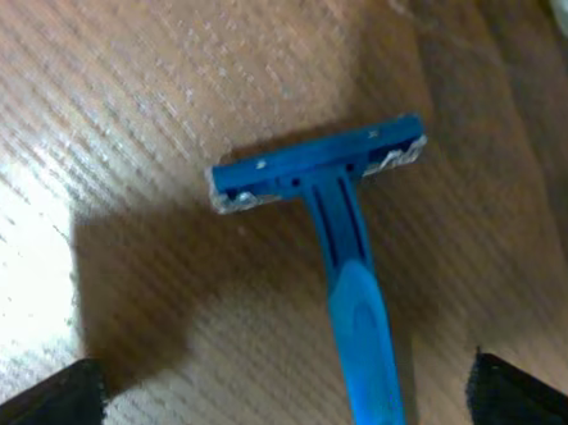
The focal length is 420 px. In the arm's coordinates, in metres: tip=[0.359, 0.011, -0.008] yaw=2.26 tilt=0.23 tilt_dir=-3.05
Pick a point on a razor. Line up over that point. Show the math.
Razor: pixel (316, 170)
Going straight down, the gripper lands at: (269, 360)
Error right in the image: about 0.008 m
Error up in the image: about 0.048 m
Image right, in the arm's axes = (cos(yaw), sin(yaw)) = (cos(2.26), sin(2.26)) = (-0.636, 0.772)
Image up, in the arm's axes = (-sin(yaw), cos(yaw)) = (-0.772, -0.636)
Move = error right * image right + error up * image up = 0.008 * (-0.636, 0.772) + 0.048 * (-0.772, -0.636) = (-0.042, -0.024) m
Goal = tip + move = (0.359, 0.011) + (-0.042, -0.024) = (0.317, -0.013) m
Length of the move = sqrt((-0.042)^2 + (-0.024)^2) = 0.048 m
Lined up before moving (within 0.02 m)? 0.048 >= 0.02, so no
